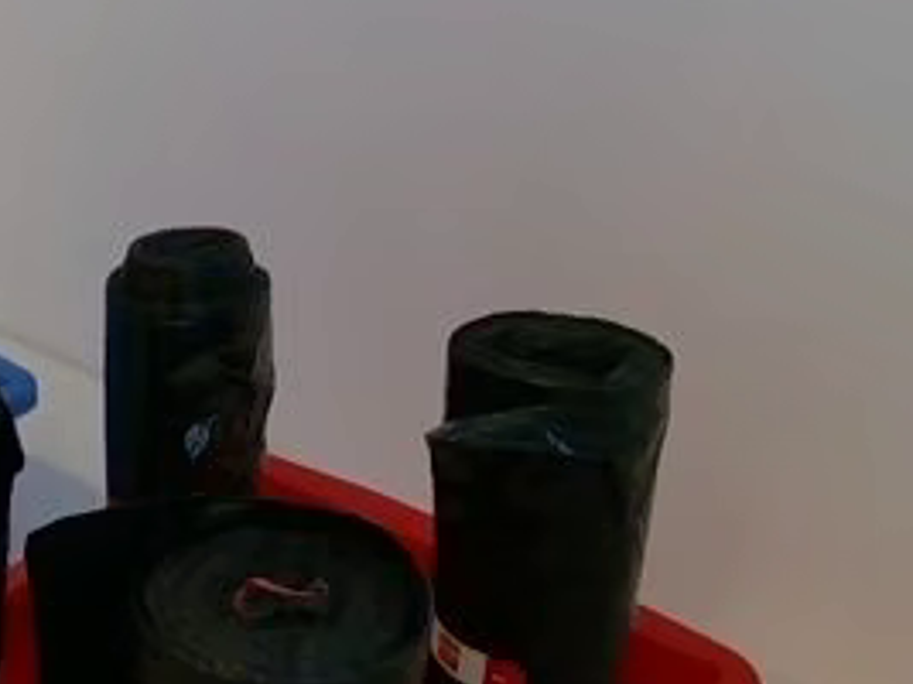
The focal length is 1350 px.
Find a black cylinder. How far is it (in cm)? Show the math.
Location: (186, 295)
Opposite edges: (107, 365), (271, 365)
Size in the image = 271 - 107 = 164 px
Actual size ≈ 4.0 cm
Distance from the camera = focal length · actual size / size in the image = 1350 · 4.0 / 164 = 32.9 cm
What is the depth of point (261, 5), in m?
0.48
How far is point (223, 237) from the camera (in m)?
0.33
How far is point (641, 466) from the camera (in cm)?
27.5
